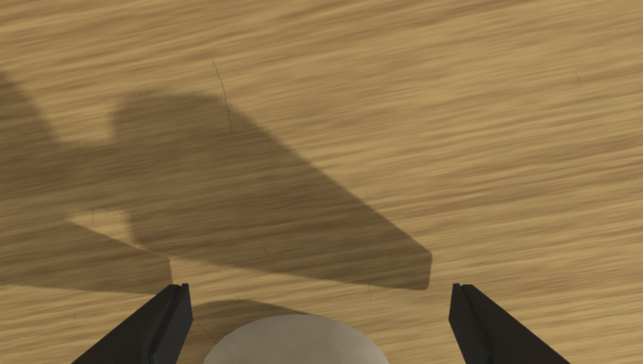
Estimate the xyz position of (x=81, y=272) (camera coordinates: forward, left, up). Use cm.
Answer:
(11.7, 6.3, -2.4)

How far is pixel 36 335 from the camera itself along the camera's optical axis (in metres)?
0.12

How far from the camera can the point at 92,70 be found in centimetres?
9.7

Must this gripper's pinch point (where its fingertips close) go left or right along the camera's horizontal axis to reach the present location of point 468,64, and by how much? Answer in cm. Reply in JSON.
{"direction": "right", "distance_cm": 3.3}

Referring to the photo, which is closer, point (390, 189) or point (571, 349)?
point (390, 189)

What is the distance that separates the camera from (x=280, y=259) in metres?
0.12

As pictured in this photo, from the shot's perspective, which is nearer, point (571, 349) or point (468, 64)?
point (468, 64)

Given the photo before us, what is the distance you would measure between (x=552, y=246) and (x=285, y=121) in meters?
0.08

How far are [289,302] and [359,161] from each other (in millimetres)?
44

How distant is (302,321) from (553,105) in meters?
0.08

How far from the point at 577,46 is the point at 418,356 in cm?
9.1

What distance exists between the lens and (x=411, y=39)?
0.10 m

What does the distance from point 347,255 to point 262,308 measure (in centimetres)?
2.8

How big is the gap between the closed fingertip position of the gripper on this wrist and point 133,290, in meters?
0.05

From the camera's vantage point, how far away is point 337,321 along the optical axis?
12.4 centimetres

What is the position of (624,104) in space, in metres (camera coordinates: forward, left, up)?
(0.102, -0.069, 0.018)

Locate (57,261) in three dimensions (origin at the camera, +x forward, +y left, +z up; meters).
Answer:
(0.115, 0.068, -0.020)

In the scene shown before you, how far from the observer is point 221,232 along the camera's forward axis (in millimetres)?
113

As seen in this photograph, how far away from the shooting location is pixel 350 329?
0.407ft

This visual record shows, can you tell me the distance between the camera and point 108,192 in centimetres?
10.8

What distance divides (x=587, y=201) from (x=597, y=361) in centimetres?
5.5

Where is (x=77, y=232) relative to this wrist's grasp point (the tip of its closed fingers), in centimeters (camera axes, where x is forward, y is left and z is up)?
(0.1, 6.1, 1.7)

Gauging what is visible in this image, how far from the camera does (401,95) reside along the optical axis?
100 millimetres

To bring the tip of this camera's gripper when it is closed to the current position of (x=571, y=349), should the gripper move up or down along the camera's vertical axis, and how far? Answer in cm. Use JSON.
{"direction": "down", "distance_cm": 1.9}
